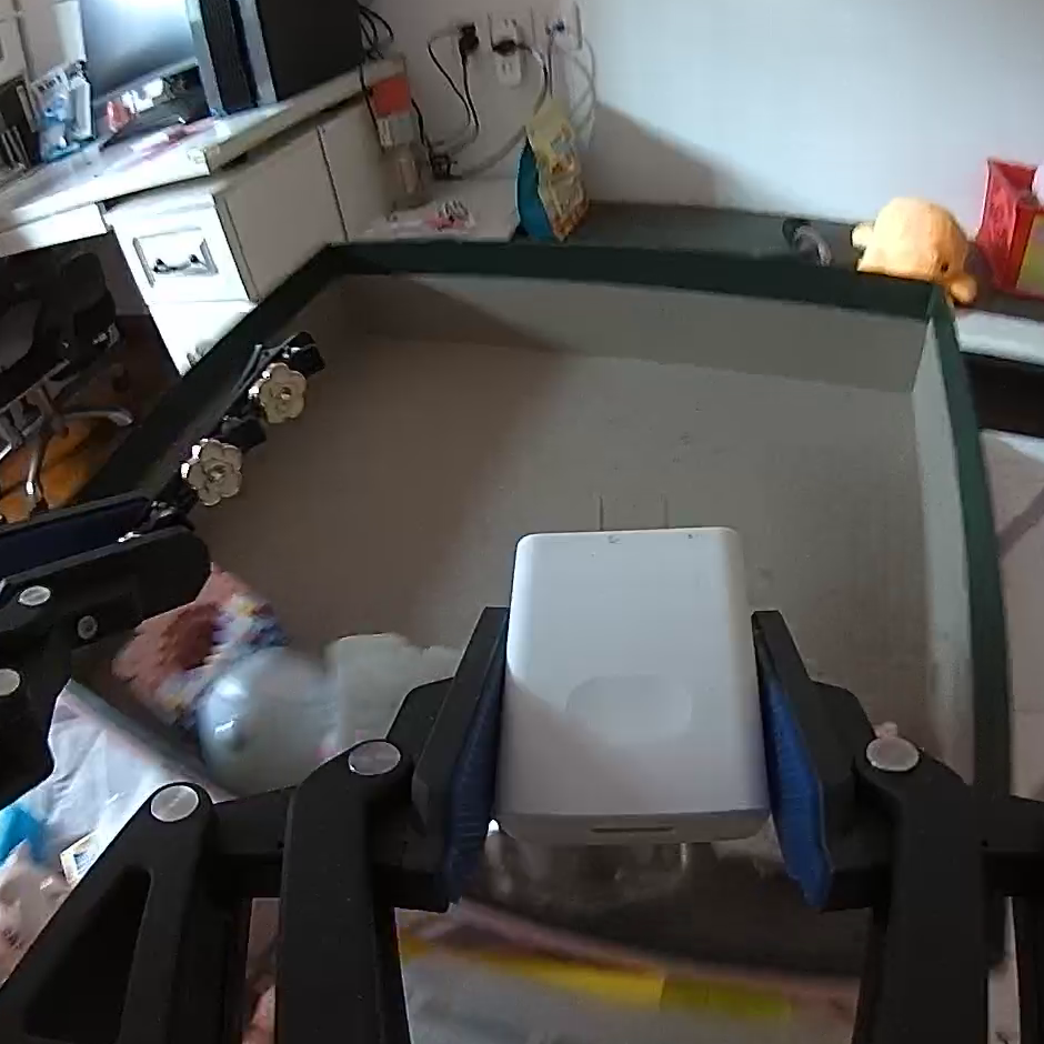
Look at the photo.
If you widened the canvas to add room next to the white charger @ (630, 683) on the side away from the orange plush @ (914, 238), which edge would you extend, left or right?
left

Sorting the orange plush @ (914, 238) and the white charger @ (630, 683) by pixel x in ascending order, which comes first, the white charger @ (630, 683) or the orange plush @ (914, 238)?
the white charger

